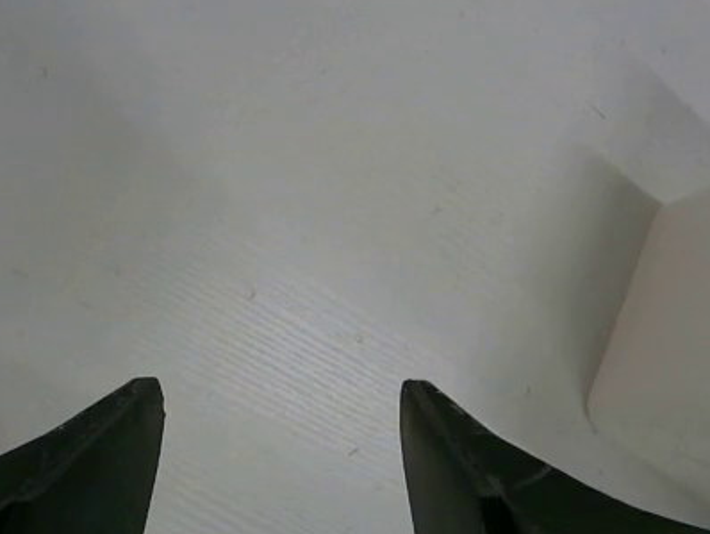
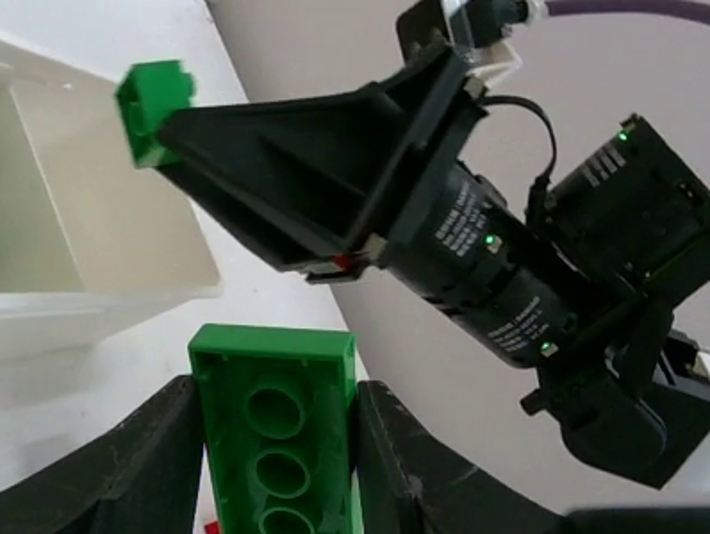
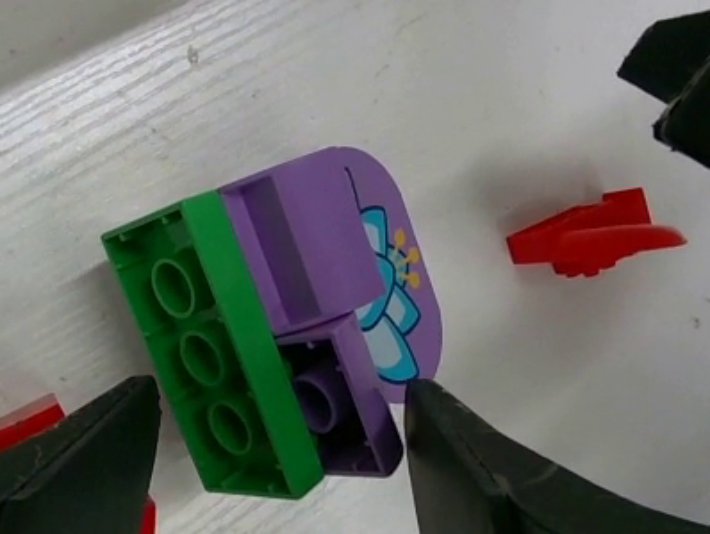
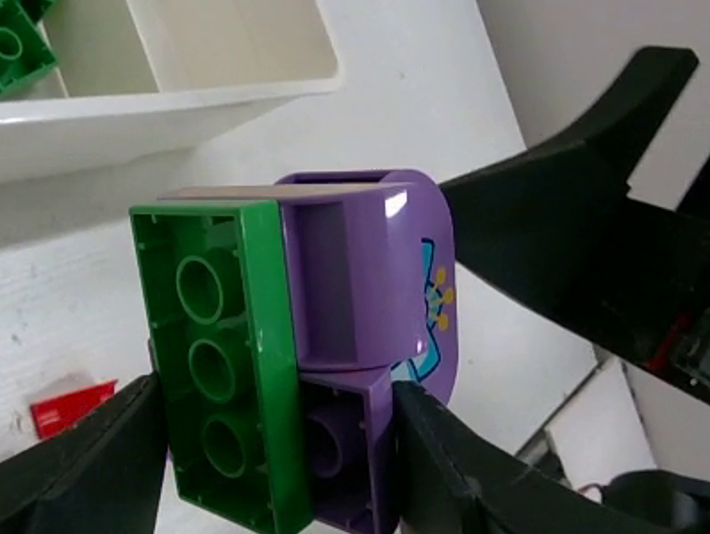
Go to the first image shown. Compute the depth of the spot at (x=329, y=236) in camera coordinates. About 11.2 in from the camera.
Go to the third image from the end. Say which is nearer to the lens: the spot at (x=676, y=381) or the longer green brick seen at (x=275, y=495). The longer green brick seen at (x=275, y=495) is nearer.
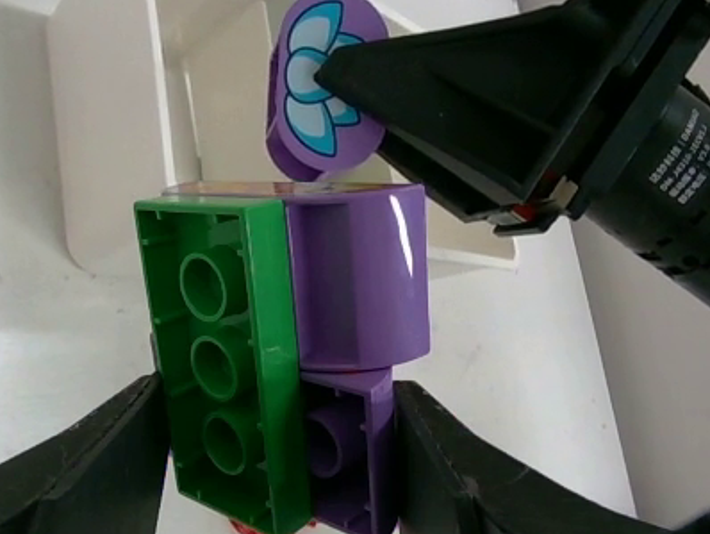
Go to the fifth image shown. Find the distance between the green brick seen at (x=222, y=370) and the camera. Somewhere near 5.1 in.
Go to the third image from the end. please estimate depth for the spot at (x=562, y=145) 9.6 in, roughly.
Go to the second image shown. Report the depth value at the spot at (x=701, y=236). The spot at (x=701, y=236) sits about 11.8 in away.
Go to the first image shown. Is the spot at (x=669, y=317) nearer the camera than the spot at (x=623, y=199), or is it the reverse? Looks like the spot at (x=669, y=317).
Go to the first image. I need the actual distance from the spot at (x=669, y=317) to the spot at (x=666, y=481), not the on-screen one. Estimated: 3.7 in.
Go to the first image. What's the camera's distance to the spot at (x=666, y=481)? Looks like 13.8 in.
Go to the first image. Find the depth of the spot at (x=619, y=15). I'd say 14.9 in.
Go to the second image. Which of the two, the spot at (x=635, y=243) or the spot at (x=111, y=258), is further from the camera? I'd go with the spot at (x=111, y=258).
